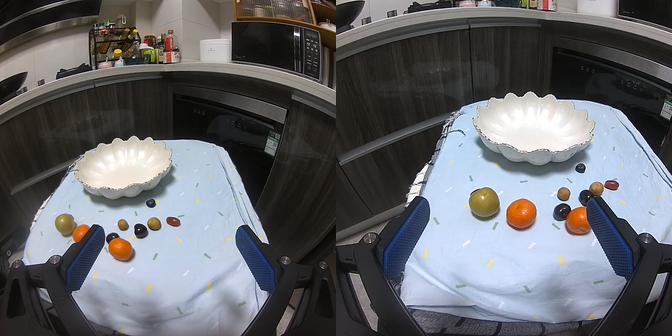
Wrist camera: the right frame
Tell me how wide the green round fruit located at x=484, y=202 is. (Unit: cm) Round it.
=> around 5 cm
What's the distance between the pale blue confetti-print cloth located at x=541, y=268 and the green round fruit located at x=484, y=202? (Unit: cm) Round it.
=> around 13 cm
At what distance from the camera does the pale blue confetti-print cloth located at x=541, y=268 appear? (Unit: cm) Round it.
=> around 22 cm
